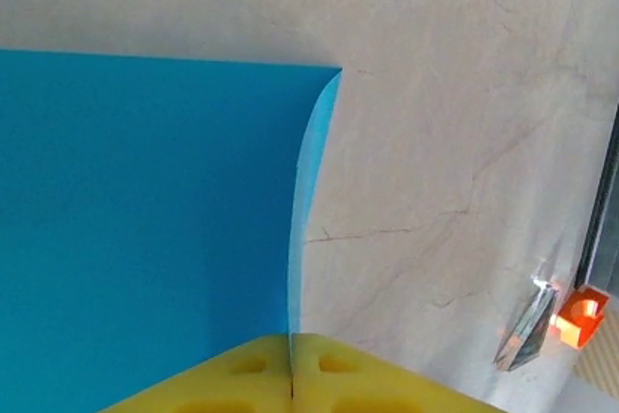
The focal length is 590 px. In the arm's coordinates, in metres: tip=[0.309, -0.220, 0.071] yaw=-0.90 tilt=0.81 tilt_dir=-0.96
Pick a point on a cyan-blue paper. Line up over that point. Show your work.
Cyan-blue paper: pixel (133, 193)
Spot straight below the gripper: (119, 237)
Offset right in the picture ≈ 0.005 m
Offset up in the picture ≈ 0.008 m
Picture right, in the arm's axes = (cos(yaw), sin(yaw)) = (cos(-0.90), sin(-0.90)) = (0.622, -0.783)
Picture up, in the arm's axes = (-sin(yaw), cos(yaw)) = (0.783, 0.622)
Move = offset right · picture right + offset up · picture up = 0.005 · (0.622, -0.783) + 0.008 · (0.783, 0.622) = (0.009, 0.001) m
New position = tip + move = (0.309, -0.220) + (0.009, 0.001) = (0.318, -0.219) m
Distance to move = √(0.009² + 0.001²) = 0.009 m
Lined up before moving (within 0.02 m)? 0.009 < 0.02, so yes
